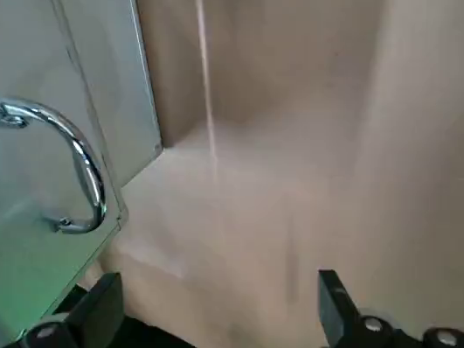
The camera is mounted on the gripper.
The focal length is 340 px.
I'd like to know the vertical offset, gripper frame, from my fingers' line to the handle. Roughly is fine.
0.07 m up
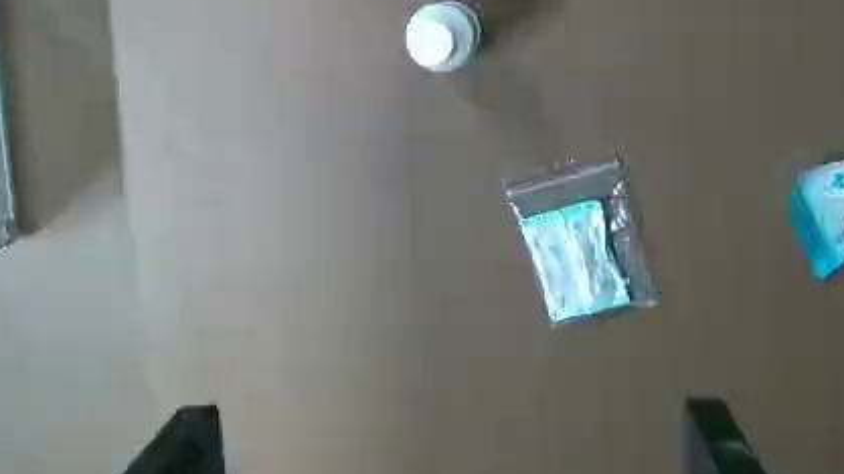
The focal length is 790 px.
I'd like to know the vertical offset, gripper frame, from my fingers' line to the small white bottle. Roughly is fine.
0.08 m up
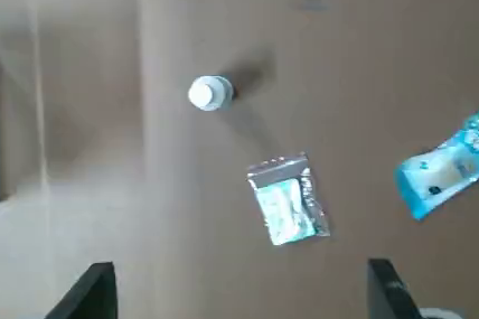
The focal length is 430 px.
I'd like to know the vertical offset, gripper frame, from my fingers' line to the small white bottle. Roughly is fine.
0.03 m up
